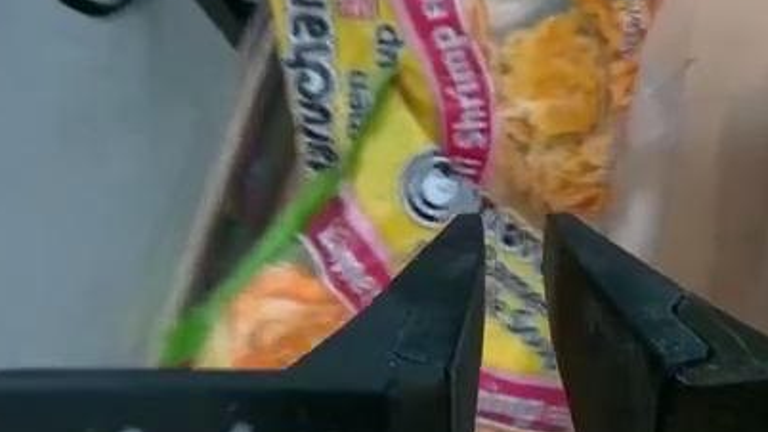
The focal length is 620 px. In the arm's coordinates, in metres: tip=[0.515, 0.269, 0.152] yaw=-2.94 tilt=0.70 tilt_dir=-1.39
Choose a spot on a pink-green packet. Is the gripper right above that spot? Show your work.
Pink-green packet: pixel (511, 236)
Spot straight below the gripper: (499, 293)
Offset right in the picture ~ 0.004 m
Offset up in the picture ~ 0.016 m
Picture right, in the arm's axes = (cos(yaw), sin(yaw)) = (cos(-2.94), sin(-2.94)) = (-0.980, -0.200)
Picture up, in the arm's axes = (-sin(yaw), cos(yaw)) = (0.200, -0.980)
Move = offset right * picture right + offset up * picture up = 0.004 * (-0.980, -0.200) + 0.016 * (0.200, -0.980) = (-0.001, -0.016) m
Goal = tip + move = (0.515, 0.269) + (-0.001, -0.016) = (0.514, 0.253) m
Length of the move = sqrt((-0.001)**2 + (-0.016)**2) = 0.016 m
Lined up (within 0.02 m)? 0.016 < 0.02, so yes
